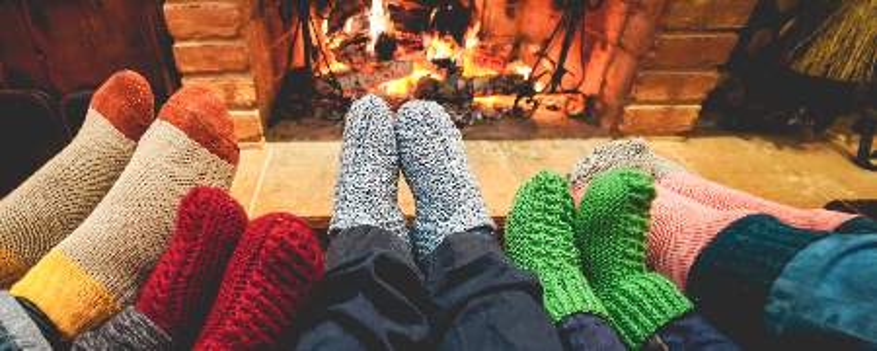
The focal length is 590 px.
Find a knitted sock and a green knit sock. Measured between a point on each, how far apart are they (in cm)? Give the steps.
Knitted sock: pixel (135, 215), depth ≈ 64.9 cm
Green knit sock: pixel (550, 244), depth ≈ 70.4 cm
Offset in the image plane ≈ 47.0 cm
Depth offset = 70.4 − 64.9 = 5.5 cm
Straight-line distance = √(offset in the image plane² + depth offset²) = √(47.0² + 5.5²) = 47.3 cm
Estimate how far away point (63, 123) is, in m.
0.827
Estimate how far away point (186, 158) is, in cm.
70.5
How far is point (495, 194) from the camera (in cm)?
101.8
